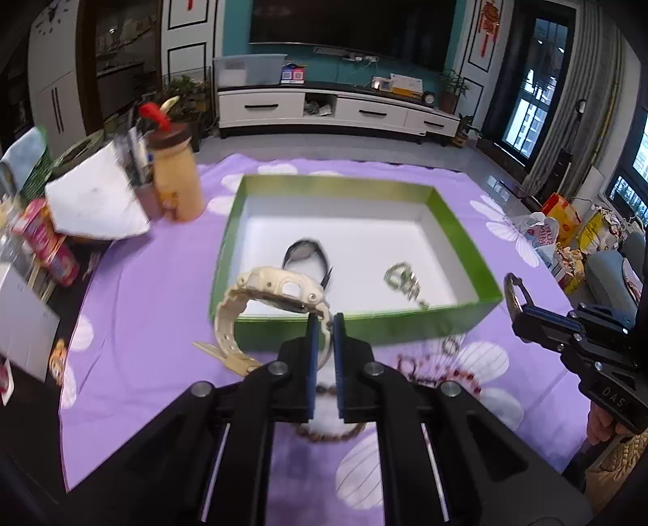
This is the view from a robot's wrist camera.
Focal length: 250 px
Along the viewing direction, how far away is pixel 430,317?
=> 201 mm
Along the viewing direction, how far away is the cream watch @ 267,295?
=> 117 mm
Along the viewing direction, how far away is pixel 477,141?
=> 2332 mm
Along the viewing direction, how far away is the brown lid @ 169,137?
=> 240 mm
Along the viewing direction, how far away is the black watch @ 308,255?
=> 302 mm
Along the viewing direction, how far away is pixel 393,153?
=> 1714 mm
